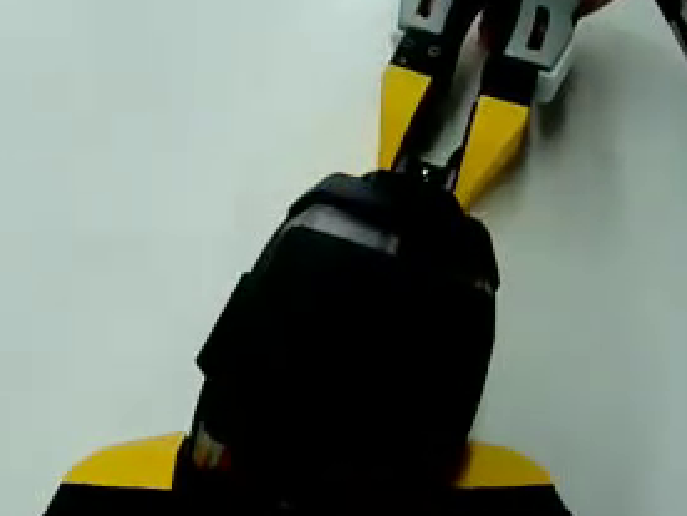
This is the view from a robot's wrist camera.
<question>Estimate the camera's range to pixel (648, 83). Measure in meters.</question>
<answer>0.304</answer>
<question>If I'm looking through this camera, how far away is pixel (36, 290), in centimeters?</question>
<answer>15.7</answer>
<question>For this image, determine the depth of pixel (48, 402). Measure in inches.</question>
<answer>5.4</answer>
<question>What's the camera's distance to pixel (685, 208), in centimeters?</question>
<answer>23.3</answer>
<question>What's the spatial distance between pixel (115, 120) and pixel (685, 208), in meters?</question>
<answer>0.283</answer>
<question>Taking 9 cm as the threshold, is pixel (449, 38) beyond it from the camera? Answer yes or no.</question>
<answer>yes</answer>
